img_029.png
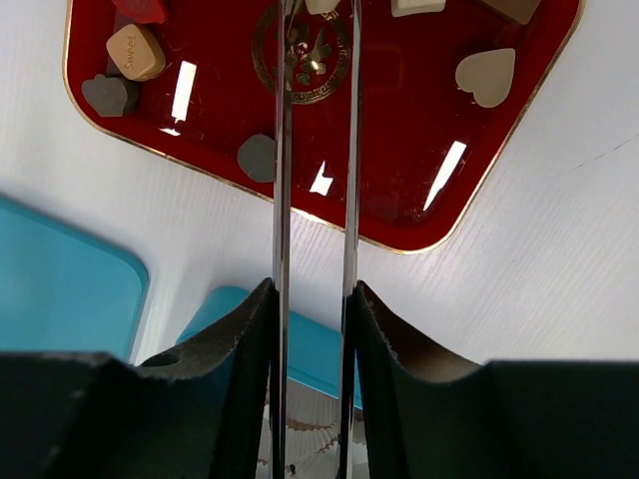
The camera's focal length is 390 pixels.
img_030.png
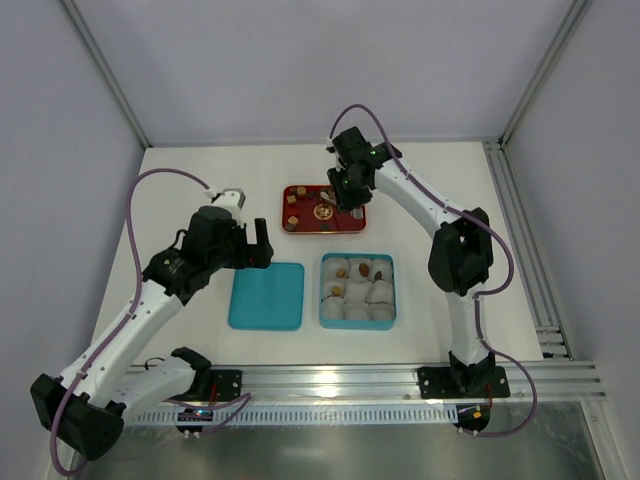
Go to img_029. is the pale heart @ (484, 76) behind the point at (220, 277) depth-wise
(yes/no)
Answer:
no
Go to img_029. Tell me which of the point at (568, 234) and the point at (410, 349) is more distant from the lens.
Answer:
the point at (568, 234)
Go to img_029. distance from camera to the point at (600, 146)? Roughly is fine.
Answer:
approx. 0.22 m
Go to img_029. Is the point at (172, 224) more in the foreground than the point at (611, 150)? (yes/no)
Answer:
no
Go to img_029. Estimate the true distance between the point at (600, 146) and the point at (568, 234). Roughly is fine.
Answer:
approx. 0.05 m
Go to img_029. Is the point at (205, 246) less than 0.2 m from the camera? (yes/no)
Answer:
no
